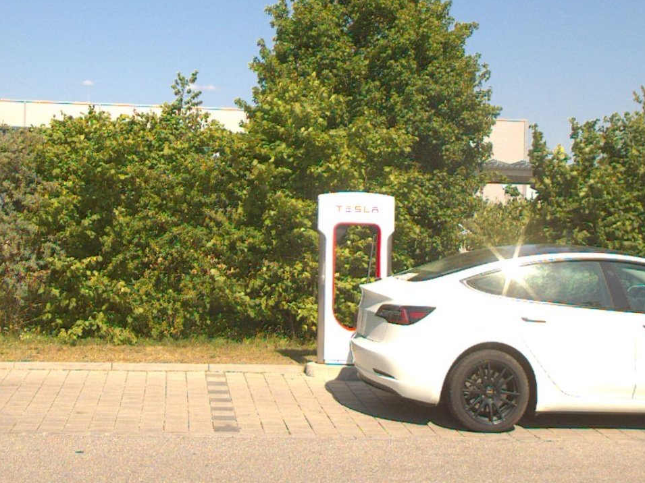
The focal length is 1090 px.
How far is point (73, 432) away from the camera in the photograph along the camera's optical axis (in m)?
8.41

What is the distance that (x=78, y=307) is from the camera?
44.7ft

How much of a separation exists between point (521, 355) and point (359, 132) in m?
4.91

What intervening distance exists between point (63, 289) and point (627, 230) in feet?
22.9

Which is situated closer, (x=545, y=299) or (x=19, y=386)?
(x=545, y=299)

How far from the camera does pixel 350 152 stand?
1336 cm

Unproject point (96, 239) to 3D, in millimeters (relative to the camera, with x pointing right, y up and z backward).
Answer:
(-2799, 19, -13383)

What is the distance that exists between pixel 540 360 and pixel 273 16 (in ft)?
31.4

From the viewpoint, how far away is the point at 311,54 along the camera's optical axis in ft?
54.1

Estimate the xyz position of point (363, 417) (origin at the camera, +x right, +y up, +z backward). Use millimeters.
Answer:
(338, -1407, -9312)

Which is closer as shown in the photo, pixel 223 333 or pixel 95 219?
pixel 95 219

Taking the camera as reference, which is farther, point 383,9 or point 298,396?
point 383,9

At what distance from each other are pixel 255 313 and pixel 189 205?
1.55m

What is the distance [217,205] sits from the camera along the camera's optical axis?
13795 millimetres

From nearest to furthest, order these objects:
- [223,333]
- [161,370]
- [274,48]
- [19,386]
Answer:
[19,386]
[161,370]
[223,333]
[274,48]

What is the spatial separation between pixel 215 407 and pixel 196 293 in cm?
381

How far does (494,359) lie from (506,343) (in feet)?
1.24

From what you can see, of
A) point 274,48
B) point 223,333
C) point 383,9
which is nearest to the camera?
point 223,333

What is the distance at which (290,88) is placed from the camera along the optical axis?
1617cm

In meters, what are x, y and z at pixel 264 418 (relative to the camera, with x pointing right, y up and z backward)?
(-0.48, -1.40, -9.07)

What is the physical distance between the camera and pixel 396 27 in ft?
53.3

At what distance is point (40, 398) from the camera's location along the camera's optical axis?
9.64 metres

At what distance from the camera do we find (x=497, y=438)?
8.51 m
